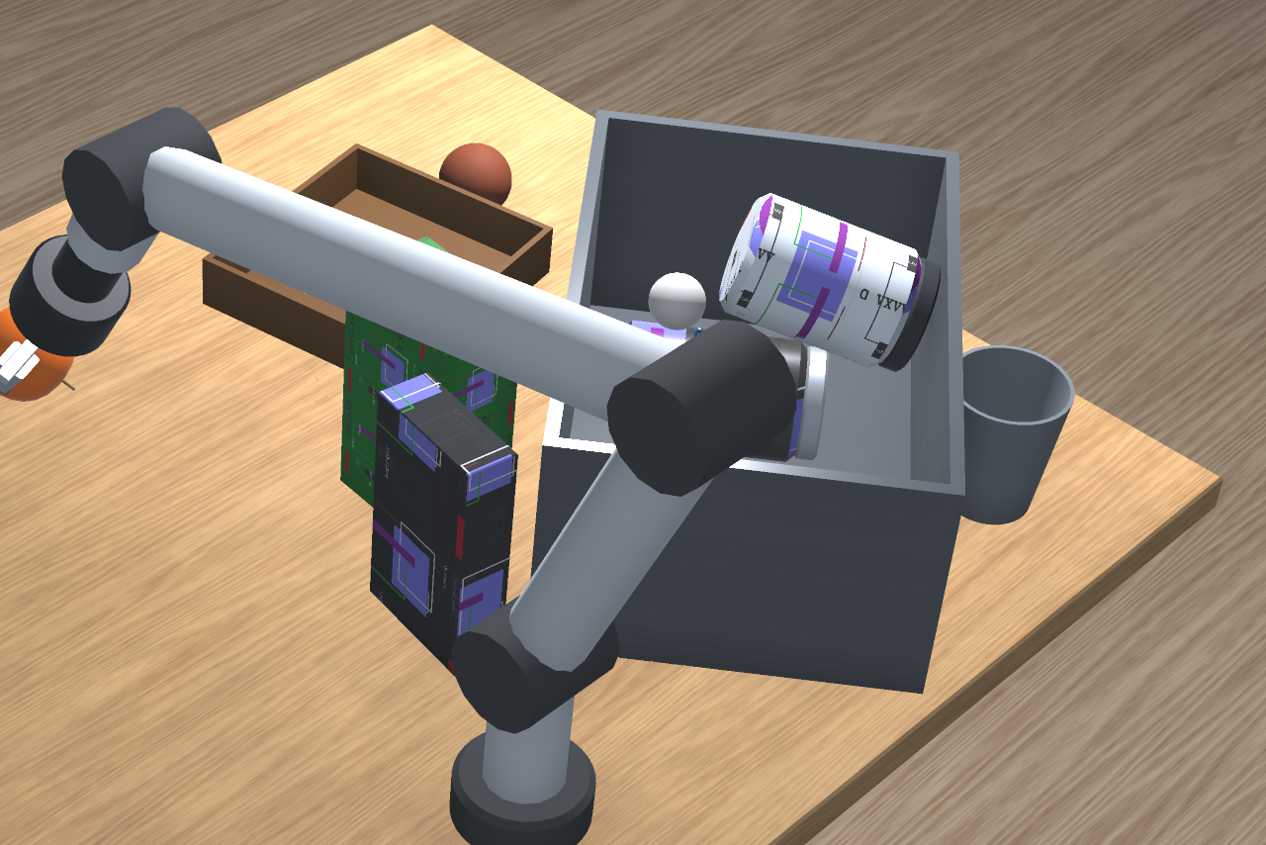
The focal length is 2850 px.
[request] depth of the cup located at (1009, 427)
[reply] Looks like 1.91 meters.
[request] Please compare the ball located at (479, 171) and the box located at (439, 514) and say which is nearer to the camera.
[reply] The box is nearer the lens.
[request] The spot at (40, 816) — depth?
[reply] Its depth is about 1.70 meters.
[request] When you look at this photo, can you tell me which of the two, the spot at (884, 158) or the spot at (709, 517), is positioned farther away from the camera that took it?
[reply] My answer is the spot at (884, 158).
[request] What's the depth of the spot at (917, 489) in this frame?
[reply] 1.74 meters.
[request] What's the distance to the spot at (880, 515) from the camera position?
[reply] Roughly 1.75 meters from the viewpoint.
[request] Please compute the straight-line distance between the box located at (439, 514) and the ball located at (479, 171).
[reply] Roughly 0.48 meters in a straight line.
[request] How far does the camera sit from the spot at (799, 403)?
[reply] I'd say 1.95 meters.
